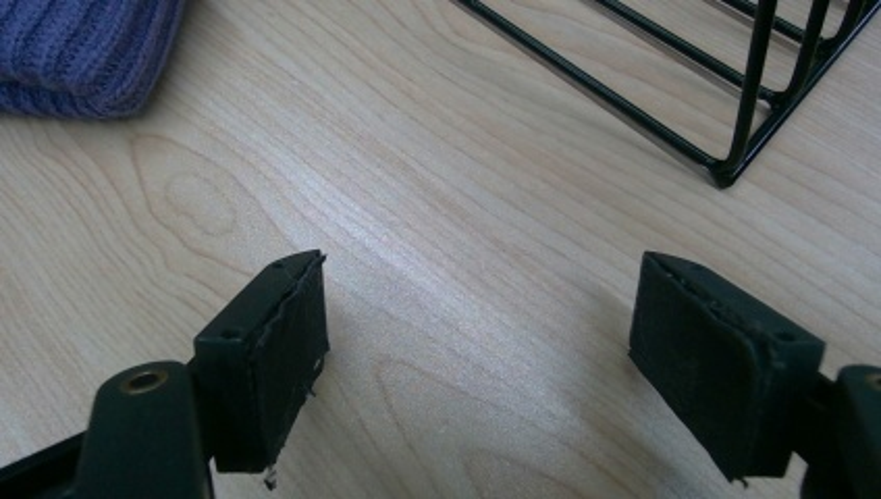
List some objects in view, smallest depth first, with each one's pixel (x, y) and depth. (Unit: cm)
blue knitted fabric: [73, 59]; 11.5 cm
black wire rack: [761, 111]; 13.6 cm

